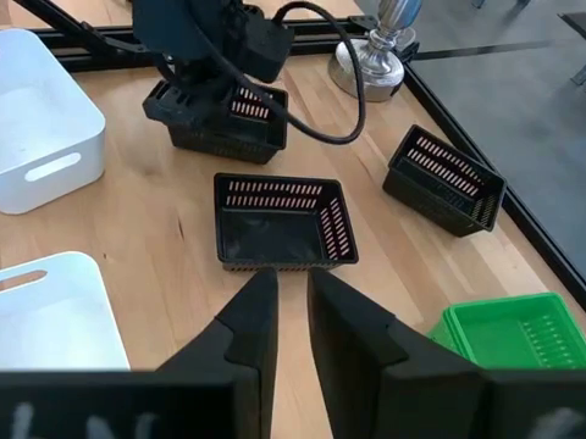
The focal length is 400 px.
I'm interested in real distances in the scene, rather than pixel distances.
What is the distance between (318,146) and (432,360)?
1.825ft

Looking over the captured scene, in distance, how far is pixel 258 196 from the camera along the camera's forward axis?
0.481 m

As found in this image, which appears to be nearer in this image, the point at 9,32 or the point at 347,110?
the point at 9,32

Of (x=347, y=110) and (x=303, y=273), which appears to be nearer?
(x=303, y=273)

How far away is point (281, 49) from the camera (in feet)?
1.171

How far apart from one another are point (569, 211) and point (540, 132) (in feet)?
1.925

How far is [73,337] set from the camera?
0.353 metres

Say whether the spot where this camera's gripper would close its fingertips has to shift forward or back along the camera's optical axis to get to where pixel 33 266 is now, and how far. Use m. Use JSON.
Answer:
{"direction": "forward", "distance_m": 0.198}

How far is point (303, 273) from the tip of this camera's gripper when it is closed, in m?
0.355

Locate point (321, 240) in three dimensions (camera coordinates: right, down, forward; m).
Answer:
(0.035, 0.027, 0.501)

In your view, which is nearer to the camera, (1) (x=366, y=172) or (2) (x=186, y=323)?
(2) (x=186, y=323)

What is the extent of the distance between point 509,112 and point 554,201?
0.661 meters

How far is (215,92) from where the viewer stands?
0.366 metres

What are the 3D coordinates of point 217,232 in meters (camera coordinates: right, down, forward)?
(-0.082, 0.014, 0.417)

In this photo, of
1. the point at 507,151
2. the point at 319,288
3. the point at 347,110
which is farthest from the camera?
the point at 507,151

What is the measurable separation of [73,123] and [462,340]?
51.0 centimetres

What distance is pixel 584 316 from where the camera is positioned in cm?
55.4

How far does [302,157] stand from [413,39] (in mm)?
387

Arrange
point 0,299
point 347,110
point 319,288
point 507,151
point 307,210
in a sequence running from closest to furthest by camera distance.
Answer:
point 319,288, point 0,299, point 307,210, point 347,110, point 507,151

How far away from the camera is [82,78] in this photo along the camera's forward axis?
540 millimetres

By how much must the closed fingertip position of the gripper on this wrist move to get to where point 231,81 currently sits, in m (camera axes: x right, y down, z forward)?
(-0.060, -0.149, 0.256)

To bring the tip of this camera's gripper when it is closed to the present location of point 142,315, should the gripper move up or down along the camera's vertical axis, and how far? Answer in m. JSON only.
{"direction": "down", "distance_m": 0.079}

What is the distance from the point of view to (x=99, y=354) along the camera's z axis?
0.349 metres

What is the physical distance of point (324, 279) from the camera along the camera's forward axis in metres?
0.094

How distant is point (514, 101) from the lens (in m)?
2.522

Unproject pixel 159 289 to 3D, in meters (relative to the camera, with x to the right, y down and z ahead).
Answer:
(-0.143, 0.075, 0.406)

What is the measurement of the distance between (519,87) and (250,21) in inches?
111.19
